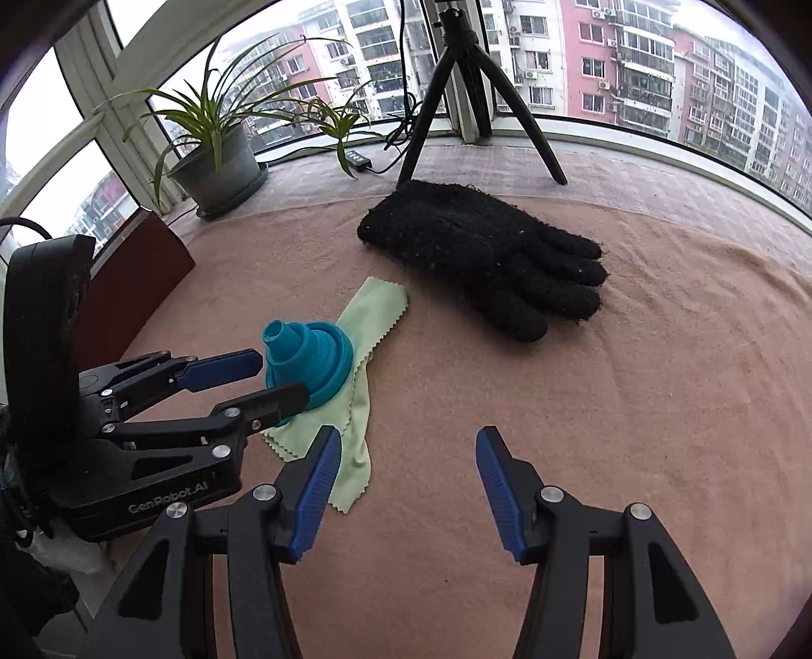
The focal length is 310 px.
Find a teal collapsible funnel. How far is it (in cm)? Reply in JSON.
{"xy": [314, 353], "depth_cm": 17.8}
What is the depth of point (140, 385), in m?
0.13
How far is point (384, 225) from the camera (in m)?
0.23
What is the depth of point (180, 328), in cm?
26.9
